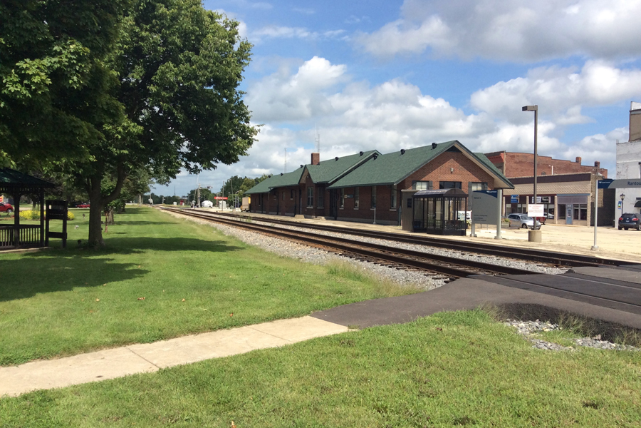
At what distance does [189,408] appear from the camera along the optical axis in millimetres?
4184

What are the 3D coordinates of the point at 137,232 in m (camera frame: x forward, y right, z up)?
(28.20, -10.75, -1.06)

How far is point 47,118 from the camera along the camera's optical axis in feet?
28.7

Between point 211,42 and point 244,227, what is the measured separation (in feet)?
66.0

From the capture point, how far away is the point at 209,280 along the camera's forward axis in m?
10.8

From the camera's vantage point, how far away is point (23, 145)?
30.5 feet

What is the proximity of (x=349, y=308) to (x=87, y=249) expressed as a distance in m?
12.6

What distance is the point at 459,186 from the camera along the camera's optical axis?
41.7 metres

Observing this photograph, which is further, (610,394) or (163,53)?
(163,53)

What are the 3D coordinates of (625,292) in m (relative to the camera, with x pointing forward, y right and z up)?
(9.75, 6.19, -1.60)

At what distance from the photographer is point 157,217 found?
51.5m

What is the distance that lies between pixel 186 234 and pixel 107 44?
18.5 m

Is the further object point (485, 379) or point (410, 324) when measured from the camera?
point (410, 324)

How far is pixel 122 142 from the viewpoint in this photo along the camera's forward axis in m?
15.5

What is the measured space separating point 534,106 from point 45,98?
2804cm

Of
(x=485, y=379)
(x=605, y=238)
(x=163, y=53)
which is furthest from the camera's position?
(x=605, y=238)

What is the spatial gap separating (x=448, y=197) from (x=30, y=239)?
21.2m

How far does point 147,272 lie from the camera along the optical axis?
1203 cm

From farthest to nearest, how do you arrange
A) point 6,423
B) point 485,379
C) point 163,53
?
point 163,53
point 485,379
point 6,423

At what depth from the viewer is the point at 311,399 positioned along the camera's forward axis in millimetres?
4305

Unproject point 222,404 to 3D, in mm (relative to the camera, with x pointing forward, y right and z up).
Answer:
(4246, -864, -1682)

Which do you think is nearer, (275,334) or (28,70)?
(275,334)

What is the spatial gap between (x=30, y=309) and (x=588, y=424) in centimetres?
804
